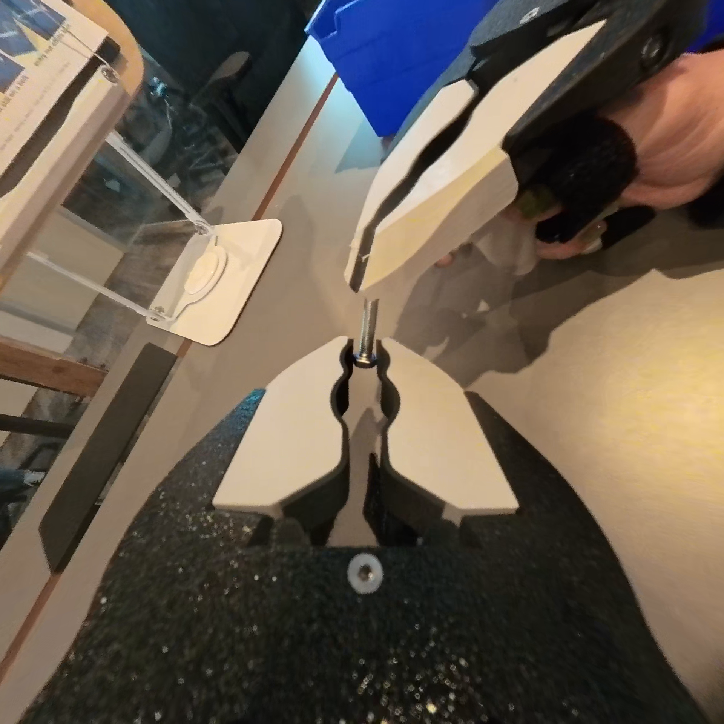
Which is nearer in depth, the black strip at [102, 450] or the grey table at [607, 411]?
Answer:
The grey table, it seems.
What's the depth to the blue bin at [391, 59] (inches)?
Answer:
Estimated at 9.5 in.
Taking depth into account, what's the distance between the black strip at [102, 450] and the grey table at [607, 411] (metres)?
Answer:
Approximately 0.491 m.
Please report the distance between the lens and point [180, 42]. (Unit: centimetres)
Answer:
Close to 81.4 cm.
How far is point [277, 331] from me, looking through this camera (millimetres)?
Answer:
It's roughly 286 mm from the lens.
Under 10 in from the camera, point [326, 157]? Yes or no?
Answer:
No.
